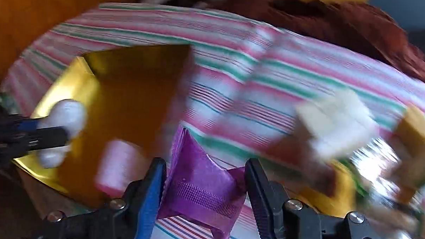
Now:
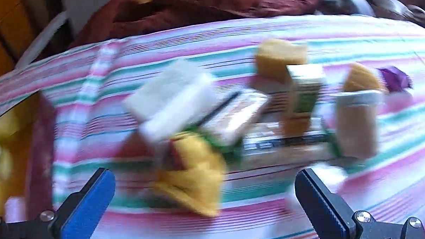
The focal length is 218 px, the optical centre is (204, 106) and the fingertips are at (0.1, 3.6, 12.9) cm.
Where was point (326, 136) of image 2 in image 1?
[420, 215]
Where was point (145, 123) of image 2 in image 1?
[319, 141]
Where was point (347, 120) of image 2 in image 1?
out of view
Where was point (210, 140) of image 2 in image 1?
[356, 181]
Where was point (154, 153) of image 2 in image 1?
[307, 168]
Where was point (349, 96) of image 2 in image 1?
out of view
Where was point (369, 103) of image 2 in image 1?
out of view
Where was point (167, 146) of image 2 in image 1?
[329, 173]
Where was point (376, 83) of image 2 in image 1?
out of view
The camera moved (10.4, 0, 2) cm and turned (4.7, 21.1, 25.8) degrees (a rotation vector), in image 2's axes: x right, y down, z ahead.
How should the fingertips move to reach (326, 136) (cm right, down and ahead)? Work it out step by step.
Match in image 1: (420, 215)
Lens distortion: too large to triangulate
Estimated depth ≈ 20.7 cm
Right of the camera ≈ 13.2 cm
Down from the camera ≈ 3.2 cm
Offset = (right, down, depth) - fingertips = (13.2, 3.2, 20.7) - (0.1, 3.6, 12.9) = (13.1, -0.4, 7.8) cm
Between the fingers? no
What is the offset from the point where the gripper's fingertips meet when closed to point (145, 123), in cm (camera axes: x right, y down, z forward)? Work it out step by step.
Match in image 1: (319, 141)
Lens distortion: too large to triangulate
Estimated depth ≈ 20.7 cm
Right of the camera = (x - centre x) · depth / focal length = (145 - 204) · 20.7 / 218 = -5.6 cm
Down from the camera = (y - centre y) · depth / focal length = (123 - 106) · 20.7 / 218 = 1.6 cm
Offset = (right, down, depth) - fingertips = (-5.6, 1.6, 20.7) - (0.1, 3.6, 12.9) = (-5.7, -2.0, 7.8) cm
Between the fingers? no
